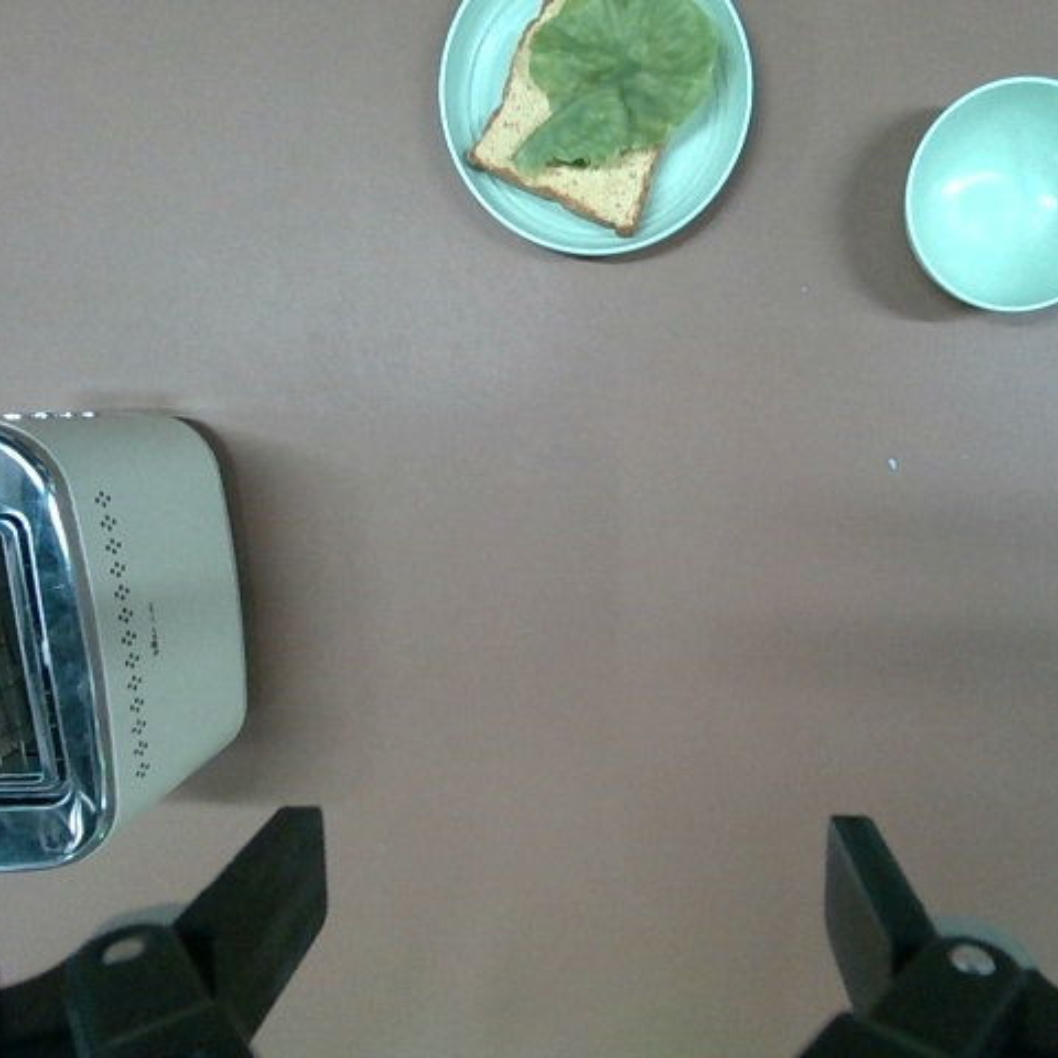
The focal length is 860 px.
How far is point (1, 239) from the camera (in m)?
0.586
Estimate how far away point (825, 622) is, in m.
0.606
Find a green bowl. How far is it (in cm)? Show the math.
Location: (1017, 208)
Opposite edges: (1020, 78), (1020, 309)
Apparent size = 309 - 78 = 231 px
Physical size ≈ 13.5 cm
Distance = focal length × physical size / apparent size = 860 × 13.5 / 231 = 50.3 cm
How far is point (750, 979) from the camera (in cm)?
65.2
